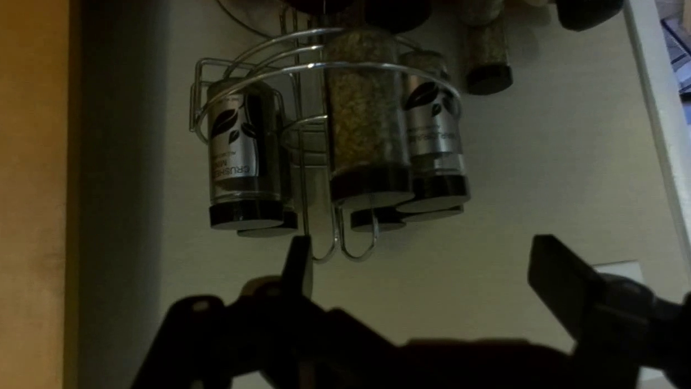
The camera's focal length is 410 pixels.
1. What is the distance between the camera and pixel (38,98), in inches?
Roughly 9.5 in.
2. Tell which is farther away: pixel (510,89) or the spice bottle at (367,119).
Pixel (510,89) is deeper.
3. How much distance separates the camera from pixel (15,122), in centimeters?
It's roughly 23.6 cm from the lens.
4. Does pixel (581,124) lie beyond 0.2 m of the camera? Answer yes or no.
Yes.
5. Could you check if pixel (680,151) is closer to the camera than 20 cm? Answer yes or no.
No.
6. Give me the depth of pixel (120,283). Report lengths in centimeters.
Roughly 31.8 cm from the viewpoint.
